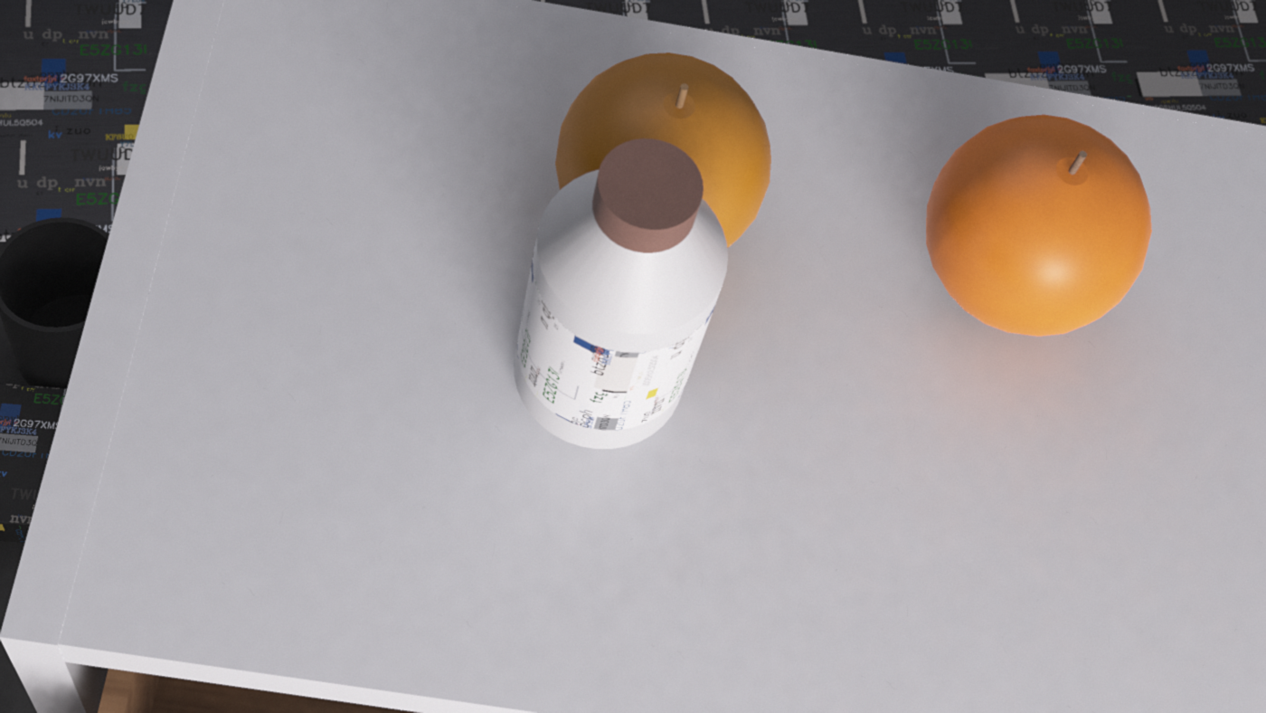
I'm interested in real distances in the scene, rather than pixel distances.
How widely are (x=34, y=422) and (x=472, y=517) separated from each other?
1.769ft

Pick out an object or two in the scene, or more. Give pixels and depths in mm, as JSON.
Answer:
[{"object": "bottle", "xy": [618, 297], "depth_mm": 539}]

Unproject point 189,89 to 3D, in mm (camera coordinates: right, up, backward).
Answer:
(-155, 94, -657)

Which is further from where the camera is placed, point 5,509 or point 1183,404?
point 5,509

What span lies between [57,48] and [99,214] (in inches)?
8.46

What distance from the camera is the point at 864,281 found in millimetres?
661

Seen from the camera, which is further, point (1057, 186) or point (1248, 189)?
point (1248, 189)

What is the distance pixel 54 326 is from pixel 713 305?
2.180 feet

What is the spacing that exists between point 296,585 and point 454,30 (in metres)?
0.22

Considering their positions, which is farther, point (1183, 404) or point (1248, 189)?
point (1248, 189)

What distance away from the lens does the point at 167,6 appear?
2067 mm

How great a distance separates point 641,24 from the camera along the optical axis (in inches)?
27.47

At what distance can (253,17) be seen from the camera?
675 mm

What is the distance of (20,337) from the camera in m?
1.04

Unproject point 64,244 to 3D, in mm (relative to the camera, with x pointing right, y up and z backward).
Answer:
(-325, 64, -1072)

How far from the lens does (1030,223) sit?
60.4 centimetres

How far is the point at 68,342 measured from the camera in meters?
1.03

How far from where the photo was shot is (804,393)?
0.64 metres
